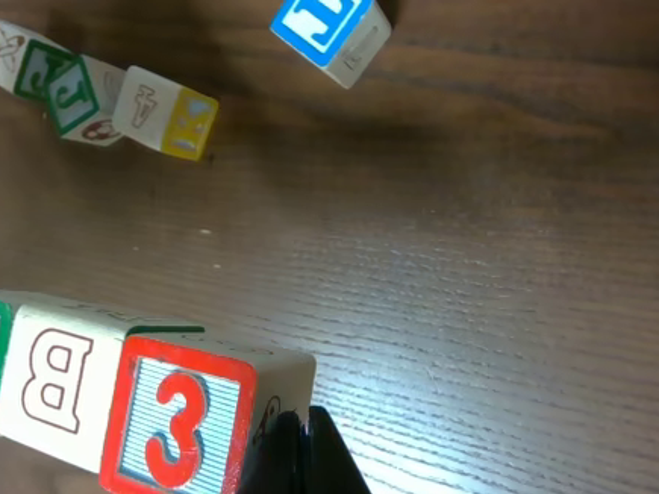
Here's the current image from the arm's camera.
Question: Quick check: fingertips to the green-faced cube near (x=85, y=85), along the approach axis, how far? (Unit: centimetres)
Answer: 16.8 cm

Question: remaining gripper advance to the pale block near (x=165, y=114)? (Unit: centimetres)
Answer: 14.3 cm

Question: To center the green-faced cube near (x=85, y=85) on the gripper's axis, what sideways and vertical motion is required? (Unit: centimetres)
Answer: 9.6 cm left; 5.5 cm up

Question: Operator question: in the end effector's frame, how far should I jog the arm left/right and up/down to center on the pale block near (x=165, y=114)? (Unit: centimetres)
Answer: 5.4 cm left; 4.5 cm up

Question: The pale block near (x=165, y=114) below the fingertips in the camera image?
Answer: no

